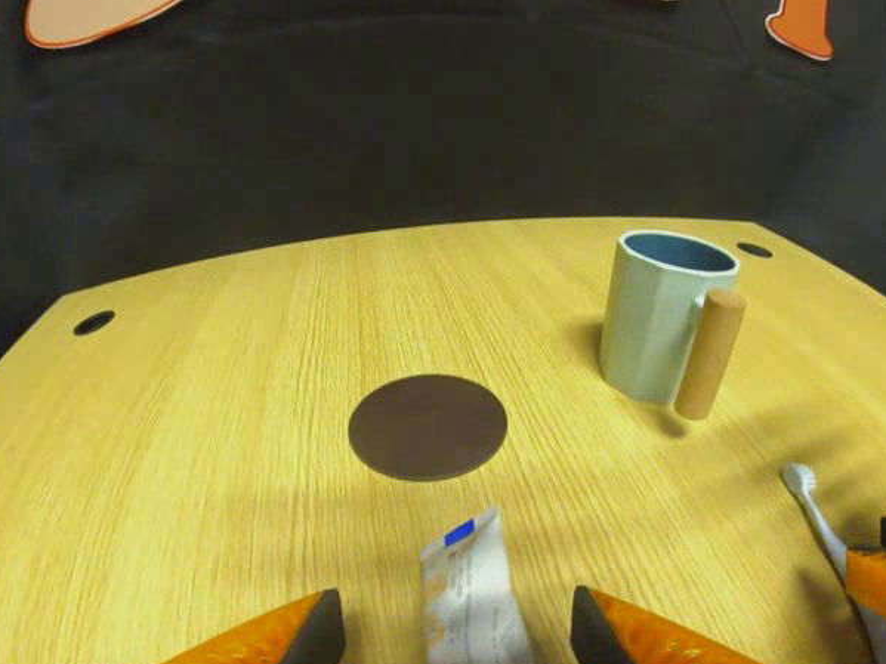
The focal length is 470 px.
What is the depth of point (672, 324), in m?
0.23
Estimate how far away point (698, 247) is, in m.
0.24
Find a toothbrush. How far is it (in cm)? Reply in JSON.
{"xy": [800, 481], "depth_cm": 20.5}
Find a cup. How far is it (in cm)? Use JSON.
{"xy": [675, 306], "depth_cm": 22.4}
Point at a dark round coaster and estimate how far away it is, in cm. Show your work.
Position in the image: (432, 417)
Edges: (349, 427), (506, 427)
Apparent span = 506 - 349 = 157 px
Physical span: about 9.0 cm
Distance from the camera = focal length * physical span / apparent span = 470 * 9.0 / 157 = 26.9 cm
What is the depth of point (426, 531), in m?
0.21
